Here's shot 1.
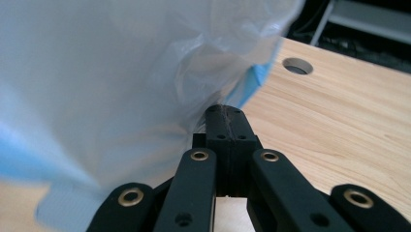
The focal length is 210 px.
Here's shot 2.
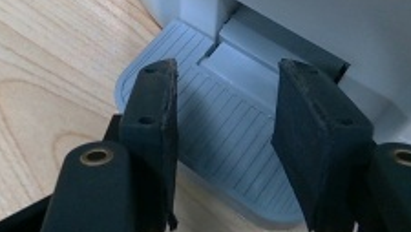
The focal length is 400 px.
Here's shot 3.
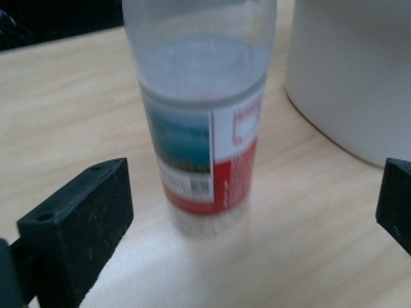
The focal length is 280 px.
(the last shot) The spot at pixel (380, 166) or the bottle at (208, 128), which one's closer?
the bottle at (208, 128)
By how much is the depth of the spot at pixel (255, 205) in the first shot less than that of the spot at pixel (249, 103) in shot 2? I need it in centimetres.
3.0cm
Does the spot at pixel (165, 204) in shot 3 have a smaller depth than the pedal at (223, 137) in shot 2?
no
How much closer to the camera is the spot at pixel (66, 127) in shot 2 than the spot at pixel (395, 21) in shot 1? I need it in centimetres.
121.9cm
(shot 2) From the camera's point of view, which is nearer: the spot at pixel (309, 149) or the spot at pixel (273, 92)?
the spot at pixel (309, 149)
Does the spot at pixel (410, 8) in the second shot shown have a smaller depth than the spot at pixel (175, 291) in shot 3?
yes
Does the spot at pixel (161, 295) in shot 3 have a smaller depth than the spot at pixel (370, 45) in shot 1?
yes
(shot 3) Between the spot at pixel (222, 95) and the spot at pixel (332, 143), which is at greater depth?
the spot at pixel (332, 143)
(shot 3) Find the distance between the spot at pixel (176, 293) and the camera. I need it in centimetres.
18.8cm
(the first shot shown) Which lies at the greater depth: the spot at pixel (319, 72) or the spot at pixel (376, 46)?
the spot at pixel (376, 46)
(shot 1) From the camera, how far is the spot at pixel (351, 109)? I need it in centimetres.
28.1cm
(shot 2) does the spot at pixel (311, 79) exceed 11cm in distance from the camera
no
